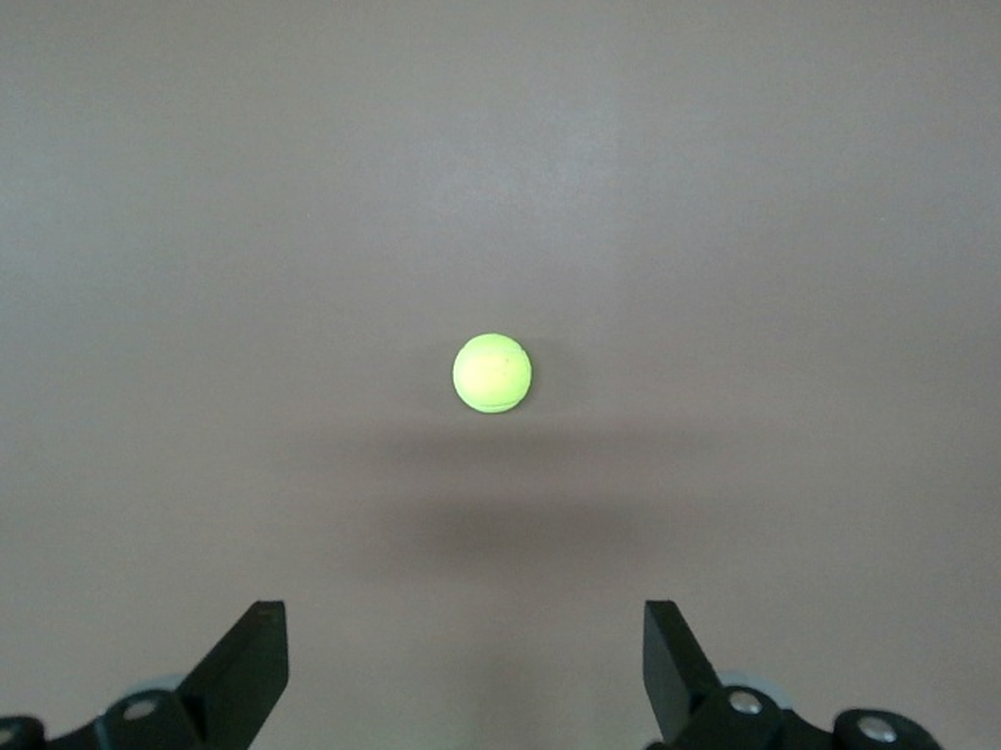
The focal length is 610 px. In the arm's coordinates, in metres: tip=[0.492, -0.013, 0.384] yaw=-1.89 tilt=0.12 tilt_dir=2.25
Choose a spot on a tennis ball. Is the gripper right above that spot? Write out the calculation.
Tennis ball: pixel (491, 374)
Spot straight below the gripper: (519, 381)
Gap right in the image ≈ -0.021 m
Gap up in the image ≈ 0.008 m
Image right, in the arm's axes = (cos(yaw), sin(yaw)) = (cos(-1.89), sin(-1.89)) = (-0.314, -0.949)
Image up, in the arm's axes = (-sin(yaw), cos(yaw)) = (0.949, -0.314)
Move = gap right × image right + gap up × image up = -0.021 × (-0.314, -0.949) + 0.008 × (0.949, -0.314) = (0.014, 0.017) m
Goal = tip + move = (0.492, -0.013) + (0.014, 0.017) = (0.506, 0.004) m
Distance to move = √(0.014² + 0.017²) = 0.022 m
Lined up (within 0.02 m)? 0.022 ≥ 0.02, so no
